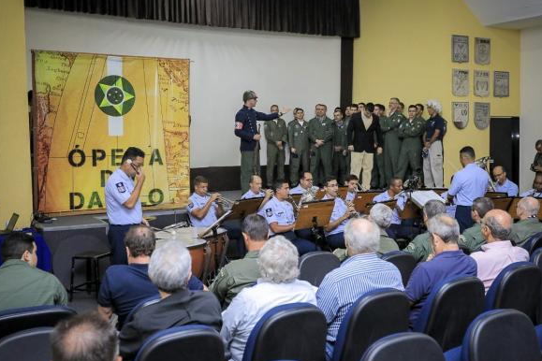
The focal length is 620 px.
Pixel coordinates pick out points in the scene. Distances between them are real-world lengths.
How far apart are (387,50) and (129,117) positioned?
6294 millimetres

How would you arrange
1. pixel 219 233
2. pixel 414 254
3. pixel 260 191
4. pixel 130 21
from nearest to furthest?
pixel 414 254 → pixel 219 233 → pixel 260 191 → pixel 130 21

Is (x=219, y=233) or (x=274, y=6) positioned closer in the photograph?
(x=219, y=233)

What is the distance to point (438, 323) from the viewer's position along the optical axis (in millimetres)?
3143

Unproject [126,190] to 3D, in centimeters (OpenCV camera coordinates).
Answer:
(-136, 9, 581)

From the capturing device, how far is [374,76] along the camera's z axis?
1281 cm

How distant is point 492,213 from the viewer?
4156mm

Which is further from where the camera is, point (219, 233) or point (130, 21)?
point (130, 21)

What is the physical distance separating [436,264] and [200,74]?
28.3 feet

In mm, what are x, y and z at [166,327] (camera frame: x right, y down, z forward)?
(-454, 639, 2677)

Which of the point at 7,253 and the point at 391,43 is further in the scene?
the point at 391,43

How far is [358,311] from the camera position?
2.81 metres

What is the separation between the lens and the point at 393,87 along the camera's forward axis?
12679 mm

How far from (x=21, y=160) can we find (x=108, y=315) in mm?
4163

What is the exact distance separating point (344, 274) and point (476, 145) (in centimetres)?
1065

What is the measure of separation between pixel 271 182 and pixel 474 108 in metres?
4.65

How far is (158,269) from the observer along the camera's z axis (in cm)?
285

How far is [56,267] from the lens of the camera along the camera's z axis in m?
6.73

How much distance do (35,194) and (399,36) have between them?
8071 mm

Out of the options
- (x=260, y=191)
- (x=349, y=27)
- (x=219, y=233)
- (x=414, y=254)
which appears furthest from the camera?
(x=349, y=27)

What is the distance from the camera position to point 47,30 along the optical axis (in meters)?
9.69

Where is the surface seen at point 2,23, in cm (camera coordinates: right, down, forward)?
(-300, -175, 690)

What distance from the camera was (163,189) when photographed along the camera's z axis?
8719 millimetres
